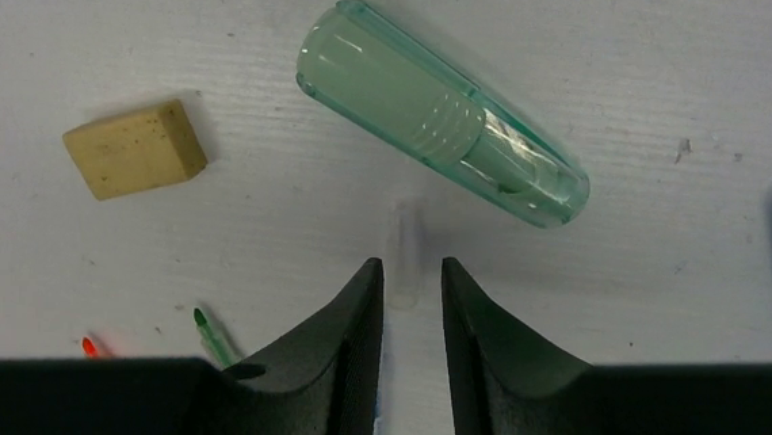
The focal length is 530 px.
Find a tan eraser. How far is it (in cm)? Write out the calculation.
Pixel: (145, 148)
Edge pixels: (77, 167), (195, 136)
Span in the image = √((195 - 77)² + (167 - 136)²) = 122 px
Real span ≈ 3.5 cm
Depth = focal length · real span / span in the image = 530 · 3.5 / 122 = 15.2 cm
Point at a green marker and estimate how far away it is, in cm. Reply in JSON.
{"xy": [214, 343], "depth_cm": 18.8}
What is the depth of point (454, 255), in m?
0.166
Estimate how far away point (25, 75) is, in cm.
15.5
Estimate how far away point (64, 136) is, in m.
0.149
